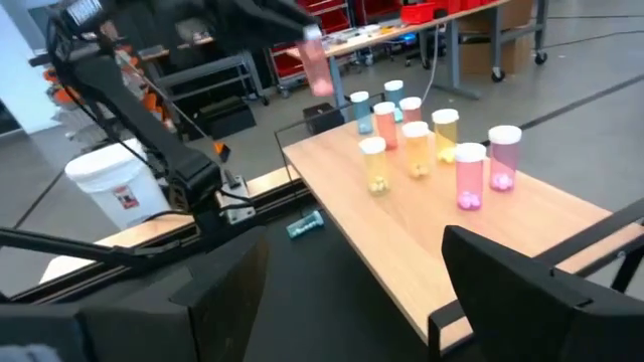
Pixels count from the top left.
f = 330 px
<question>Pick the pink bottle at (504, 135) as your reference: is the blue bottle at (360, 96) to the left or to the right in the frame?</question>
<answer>left</answer>
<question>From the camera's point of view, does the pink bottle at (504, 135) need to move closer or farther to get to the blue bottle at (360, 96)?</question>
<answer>farther</answer>
